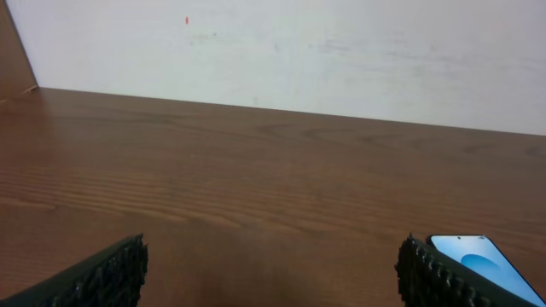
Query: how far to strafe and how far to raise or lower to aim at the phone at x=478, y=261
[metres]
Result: 0.217 to the right and 0.160 down
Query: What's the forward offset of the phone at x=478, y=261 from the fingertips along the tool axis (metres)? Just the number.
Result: 0.142
